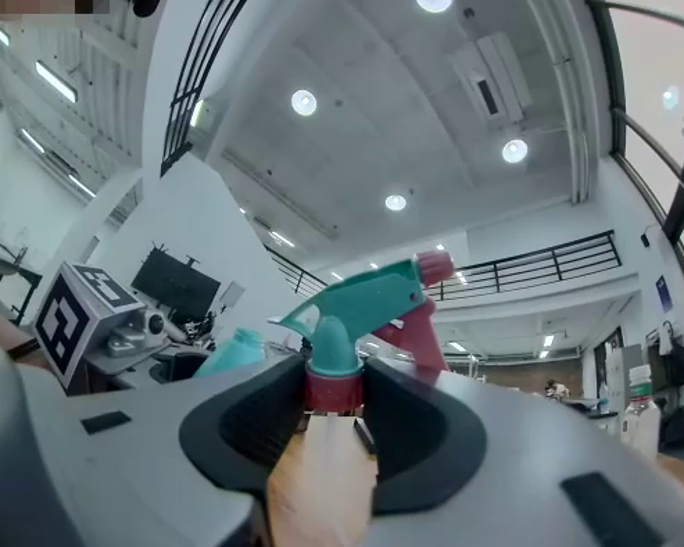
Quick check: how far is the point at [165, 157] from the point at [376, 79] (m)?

3.77 m.

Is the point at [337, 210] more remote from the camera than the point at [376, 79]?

Yes.

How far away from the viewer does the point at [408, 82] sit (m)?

2.66 m.

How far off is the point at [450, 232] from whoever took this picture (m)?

4.62 m.

